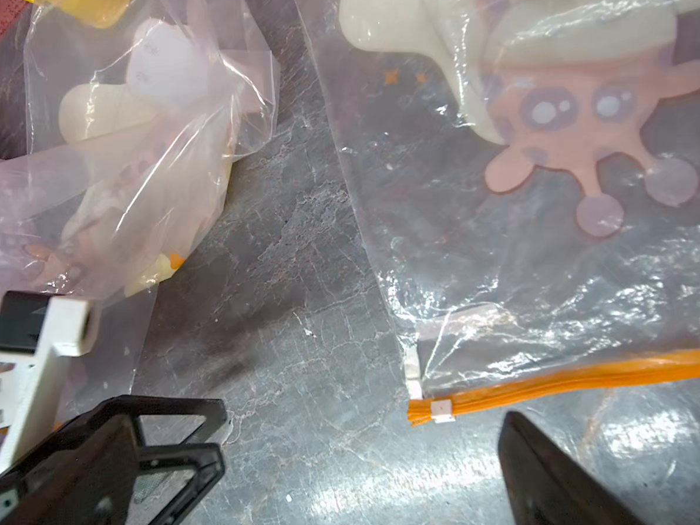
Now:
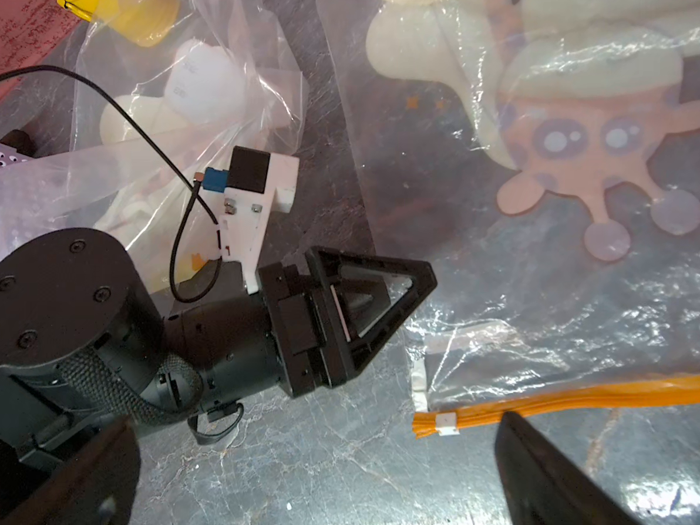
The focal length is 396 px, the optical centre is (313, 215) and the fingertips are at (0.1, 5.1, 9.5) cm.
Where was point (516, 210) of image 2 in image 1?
[505, 188]
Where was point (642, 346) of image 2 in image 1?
[639, 325]
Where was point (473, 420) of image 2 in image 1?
[469, 407]
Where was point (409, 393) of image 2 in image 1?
[402, 381]
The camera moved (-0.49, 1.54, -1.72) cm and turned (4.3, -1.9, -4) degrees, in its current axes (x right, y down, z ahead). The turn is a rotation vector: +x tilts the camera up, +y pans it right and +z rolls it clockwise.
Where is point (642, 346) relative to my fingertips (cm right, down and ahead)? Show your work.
Match in image 1: (639, 325)
Lens distortion: small
Corrected for the turn = (639, 325) rotated by (-4.3, 1.9, 4) degrees = (661, 386)
Disparity in y = 386 - 346 = 40 px
Pixels from centre = 386 - 215 = 171 px
Depth = (focal length × move down - pixels from centre × move ahead) / disparity = (396 × 1.54 - 171 × (-1.72)) / 40 = (609.84 - (-294.12)) / 40 = 903.96 / 40 = 22.6 cm
Right of the camera ≈ 18.9 cm
Down from the camera ≈ 7.0 cm
From the fingertips = (right, down, depth) - fingertips = (18.9, 7.0, 22.6) - (0.1, 5.1, 9.5) = (18.8, 1.9, 13.1) cm
Between the fingers? no
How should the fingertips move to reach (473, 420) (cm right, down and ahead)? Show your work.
Match in image 1: (469, 407)
Lens distortion: small
Corrected for the turn = (469, 407) rotated by (-4.3, 1.9, 4) degrees = (476, 460)
Disparity in y = 460 - 420 = 40 px
Pixels from centre = 460 - 215 = 245 px
Depth = (focal length × move down - pixels from centre × move ahead) / disparity = (396 × 1.54 - 245 × (-1.72)) / 40 = (609.84 - (-421.4)) / 40 = 1031.24 / 40 = 25.8 cm
Right of the camera ≈ 10.5 cm
Down from the camera ≈ 12.5 cm
From the fingertips = (right, down, depth) - fingertips = (10.5, 12.5, 25.8) - (0.1, 5.1, 9.5) = (10.4, 7.4, 16.3) cm
Between the fingers? no
